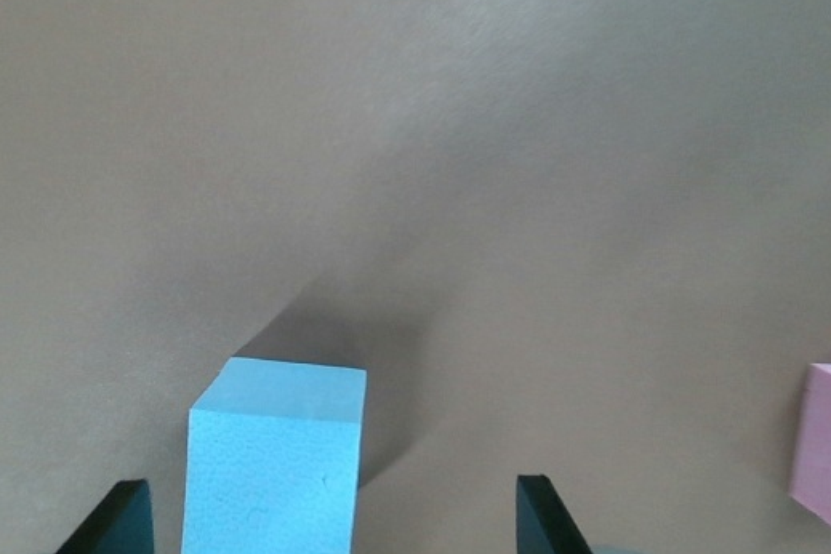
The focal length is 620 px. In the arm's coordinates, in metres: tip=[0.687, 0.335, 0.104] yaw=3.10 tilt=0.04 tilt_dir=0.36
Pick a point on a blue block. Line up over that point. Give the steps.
Blue block: at (272, 445)
Where the gripper would land: (349, 410)
Gap right in the image ≈ -0.026 m
Gap up in the image ≈ -0.009 m
Image right, in the arm's axes = (cos(yaw), sin(yaw)) = (cos(3.10), sin(3.10)) = (-0.999, 0.042)
Image up, in the arm's axes = (-sin(yaw), cos(yaw)) = (-0.042, -0.999)
Move = gap right × image right + gap up × image up = -0.026 × (-0.999, 0.042) + (-0.009) × (-0.042, -0.999) = (0.026, 0.008) m
Target = tip + move = (0.687, 0.335) + (0.026, 0.008) = (0.713, 0.343) m
Distance to move = √(0.026² + 0.008²) = 0.027 m
Lined up before moving (within 0.02 m)? 0.027 ≥ 0.02, so no
